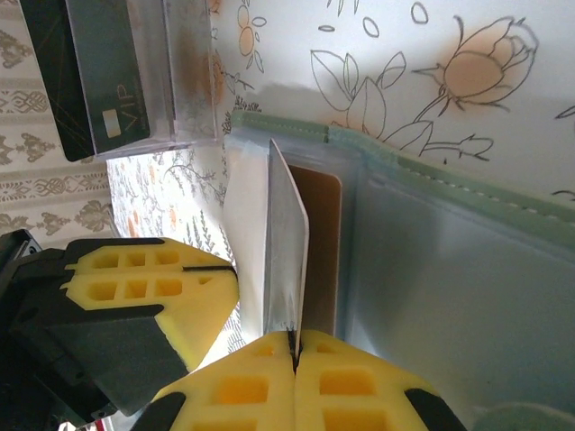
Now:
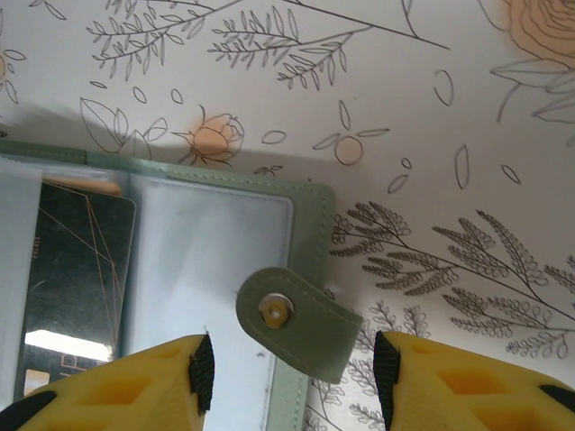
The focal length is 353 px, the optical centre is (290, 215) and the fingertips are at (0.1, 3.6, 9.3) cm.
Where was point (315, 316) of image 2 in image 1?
out of view
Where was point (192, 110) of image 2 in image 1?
[442, 28]
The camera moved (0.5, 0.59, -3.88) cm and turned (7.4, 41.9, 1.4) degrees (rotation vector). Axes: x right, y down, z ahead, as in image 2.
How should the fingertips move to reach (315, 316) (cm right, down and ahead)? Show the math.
In image 1: out of view, so can't triangulate
Estimated depth ≈ 10.4 cm
Right of the camera = (x − centre x) × depth / focal length = (315 − 290) × 10.4 / 353 = 0.7 cm
Down from the camera = (y − centre y) × depth / focal length = (316 − 215) × 10.4 / 353 = 3.0 cm
Offset = (right, down, depth) − fingertips = (0.7, 3.0, 10.4) − (0.1, 3.6, 9.3) = (0.6, -0.6, 1.1) cm
If I closed now, would that point be between the fingertips? maybe
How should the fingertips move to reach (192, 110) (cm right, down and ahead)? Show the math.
In image 1: (442, 28)
Lens distortion: small
Without the rotation = (442, 28) rotated by (-7.4, -41.9, -1.4) degrees = (166, 88)
Parallax in x = 166 − 192 = -26 px
Pixels from centre = 166 − 290 = -124 px
Depth = (focal length × move right − pixels from centre × move ahead) / parallax = (353 × 0.5 − (-124) × (-3.88)) / (-26) = (176.5 − 481.12) / (-26) = -304.62 / (-26) = 11.7 cm
Right of the camera = (x − centre x) × depth / focal length = (192 − 290) × 11.7 / 353 = -3.2 cm
Down from the camera = (y − centre y) × depth / focal length = (110 − 215) × 11.7 / 353 = -3.5 cm
Offset = (right, down, depth) − fingertips = (-3.2, -3.5, 11.7) − (0.1, 3.6, 9.3) = (-3.3, -7.1, 2.4) cm
If I closed now, would that point be between the fingertips? no
